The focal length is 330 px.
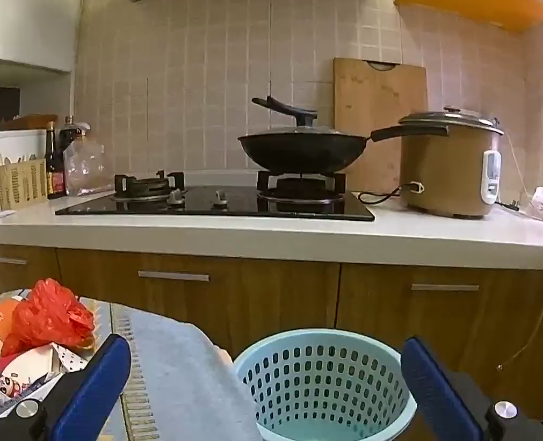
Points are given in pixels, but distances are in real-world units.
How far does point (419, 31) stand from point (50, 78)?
4.738 ft

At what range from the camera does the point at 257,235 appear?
1.768ft

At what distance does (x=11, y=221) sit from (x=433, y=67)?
53.14 inches

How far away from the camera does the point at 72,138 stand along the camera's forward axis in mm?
1011

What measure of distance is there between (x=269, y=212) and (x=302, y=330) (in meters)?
0.225

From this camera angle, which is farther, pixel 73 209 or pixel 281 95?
pixel 281 95

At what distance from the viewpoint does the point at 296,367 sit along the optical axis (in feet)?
1.758

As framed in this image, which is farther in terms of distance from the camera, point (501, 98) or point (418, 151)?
point (501, 98)

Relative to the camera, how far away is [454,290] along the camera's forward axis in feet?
1.751

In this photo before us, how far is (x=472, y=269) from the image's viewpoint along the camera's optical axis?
0.517 meters

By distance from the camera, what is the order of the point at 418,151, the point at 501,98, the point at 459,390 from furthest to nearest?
1. the point at 501,98
2. the point at 418,151
3. the point at 459,390

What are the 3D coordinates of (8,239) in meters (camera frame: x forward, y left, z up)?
(0.614, 0.636, -0.030)

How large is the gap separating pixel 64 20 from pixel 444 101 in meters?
1.463

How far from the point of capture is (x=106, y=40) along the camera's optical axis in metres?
1.057

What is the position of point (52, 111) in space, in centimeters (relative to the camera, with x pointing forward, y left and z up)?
(111.0, 90.4, 47.5)

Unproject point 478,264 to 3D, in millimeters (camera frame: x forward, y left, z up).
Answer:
(502, -369, -70)

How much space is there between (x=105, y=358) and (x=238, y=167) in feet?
3.450

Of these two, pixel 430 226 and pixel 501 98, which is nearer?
pixel 430 226

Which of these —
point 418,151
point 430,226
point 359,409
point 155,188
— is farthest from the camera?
point 155,188

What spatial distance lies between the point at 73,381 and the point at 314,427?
1.983ft

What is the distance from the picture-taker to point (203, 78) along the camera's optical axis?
1059 mm

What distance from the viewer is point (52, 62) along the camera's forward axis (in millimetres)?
952

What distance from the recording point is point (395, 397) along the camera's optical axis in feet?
1.388
